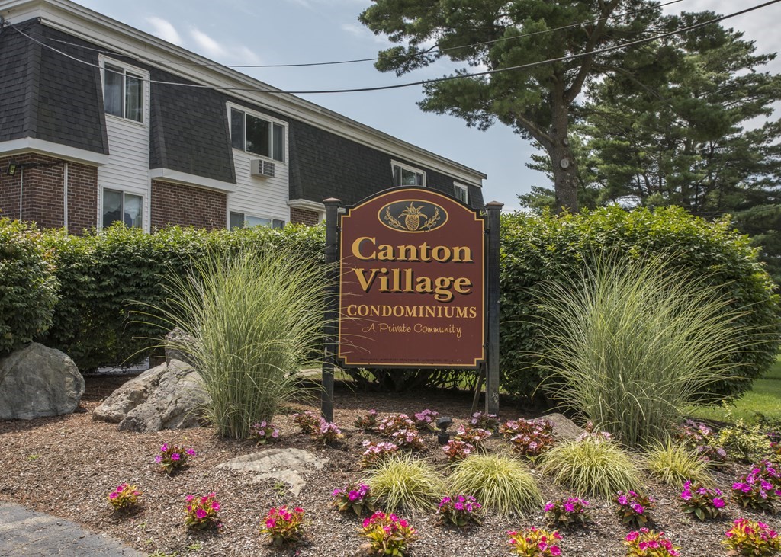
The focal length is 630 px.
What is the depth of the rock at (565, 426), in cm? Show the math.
Endpoints: (545, 415), (577, 438)
Actual span ≈ 32.2 cm
Span in the image = √((577 − 545)² + (438 − 415)²) = 39 px
Distance from the camera = focal length × actual span / span in the image = 630 × 32.2 / 39 = 520.2 cm
